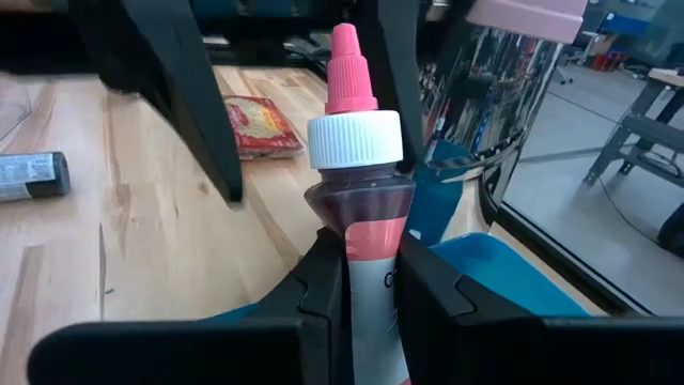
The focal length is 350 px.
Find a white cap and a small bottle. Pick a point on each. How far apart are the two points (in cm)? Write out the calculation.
White cap: pixel (355, 138), depth ≈ 8.8 cm
Small bottle: pixel (34, 172), depth ≈ 26.1 cm
Offset across the image ≈ 23.5 cm
Depth offset = 26.1 − 8.8 = 17.3 cm
Distance = √(offset across the image² + depth offset²) = √(23.5² + 17.3²) = 29.2 cm
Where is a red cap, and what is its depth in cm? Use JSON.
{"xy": [350, 91], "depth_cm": 9.2}
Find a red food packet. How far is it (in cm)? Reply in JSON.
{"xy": [264, 135], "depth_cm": 40.1}
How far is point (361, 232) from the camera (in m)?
0.09
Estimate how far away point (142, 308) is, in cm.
21.8
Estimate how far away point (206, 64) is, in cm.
9.0
